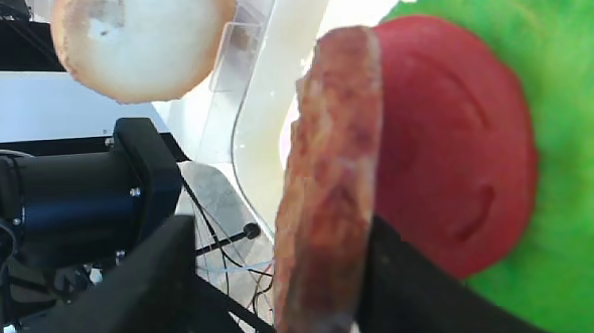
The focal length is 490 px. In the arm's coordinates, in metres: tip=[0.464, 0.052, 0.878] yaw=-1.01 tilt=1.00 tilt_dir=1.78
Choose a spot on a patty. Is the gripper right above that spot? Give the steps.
Patty: at (326, 191)
Going straight down, the gripper lands at: (417, 218)
Gap right in the image: about 0.021 m (measured parallel to the ground, though from here the point appears left of the landing spot)
Gap up in the image: about 0.018 m
Image right, in the arm's axes = (cos(yaw), sin(yaw)) = (cos(-1.01), sin(-1.01)) = (0.532, -0.847)
Image up, in the arm's axes = (-sin(yaw), cos(yaw)) = (0.847, 0.532)
Move = gap right * image right + gap up * image up = 0.021 * (0.532, -0.847) + 0.018 * (0.847, 0.532) = (0.026, -0.008) m
Target = tip + move = (0.464, 0.052) + (0.026, -0.008) = (0.490, 0.044) m
Distance to move = sqrt(0.026^2 + (-0.008)^2) = 0.027 m
Lined up (within 0.02 m)? 0.027 >= 0.02, so no
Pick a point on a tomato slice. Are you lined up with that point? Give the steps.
Tomato slice: at (454, 145)
Going straight down, the gripper lands at: (417, 218)
Gap right in the image: about 0.013 m
Gap up in the image: about 0.024 m
Image right, in the arm's axes = (cos(yaw), sin(yaw)) = (cos(-1.01), sin(-1.01)) = (0.532, -0.847)
Image up, in the arm's axes = (-sin(yaw), cos(yaw)) = (0.847, 0.532)
Move = gap right * image right + gap up * image up = 0.013 * (0.532, -0.847) + 0.024 * (0.847, 0.532) = (0.027, 0.002) m
Target = tip + move = (0.464, 0.052) + (0.027, 0.002) = (0.491, 0.054) m
Distance to move = sqrt(0.027^2 + 0.002^2) = 0.027 m
Lined up (within 0.02 m)? 0.027 >= 0.02, so no
